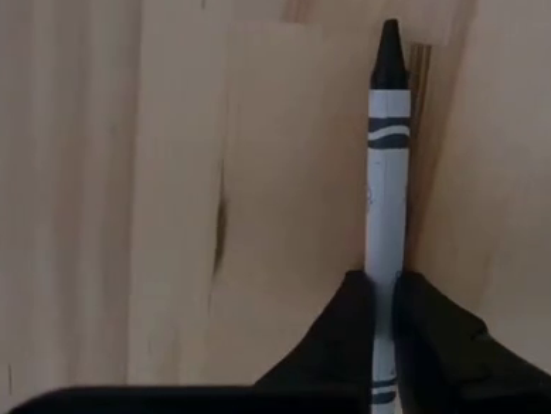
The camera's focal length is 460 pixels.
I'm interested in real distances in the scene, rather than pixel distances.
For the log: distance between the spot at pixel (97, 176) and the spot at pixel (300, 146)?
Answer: Roughly 4.6 centimeters.
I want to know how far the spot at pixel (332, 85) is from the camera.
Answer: Roughly 9.2 centimeters.
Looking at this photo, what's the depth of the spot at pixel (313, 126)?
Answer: Roughly 9.5 centimeters.
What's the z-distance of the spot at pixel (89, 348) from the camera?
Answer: Roughly 12.1 centimeters.
